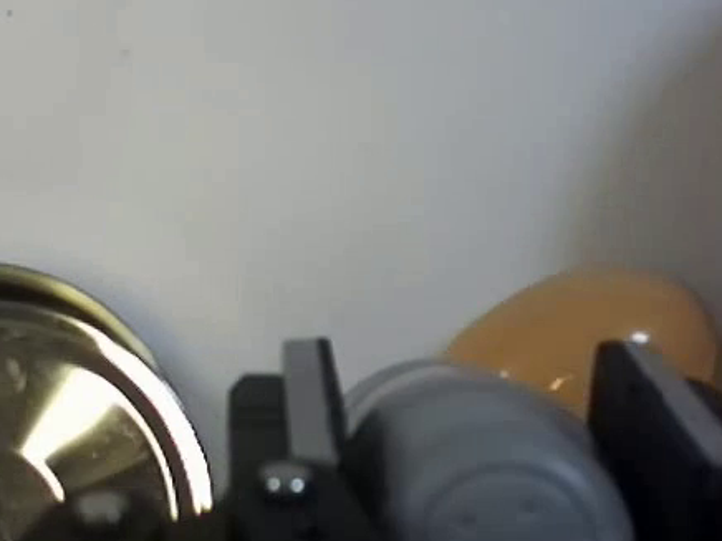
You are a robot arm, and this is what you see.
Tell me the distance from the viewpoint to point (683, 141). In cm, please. 29.8 centimeters
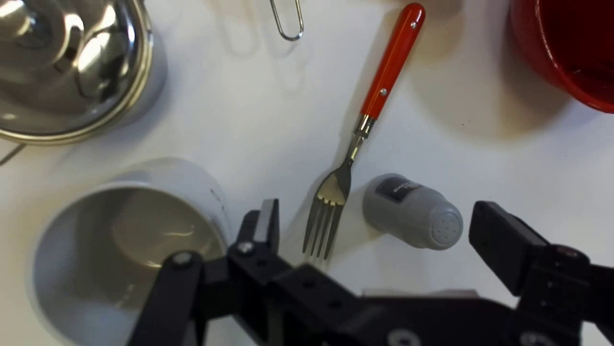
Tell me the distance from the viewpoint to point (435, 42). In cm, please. 27.1 centimeters
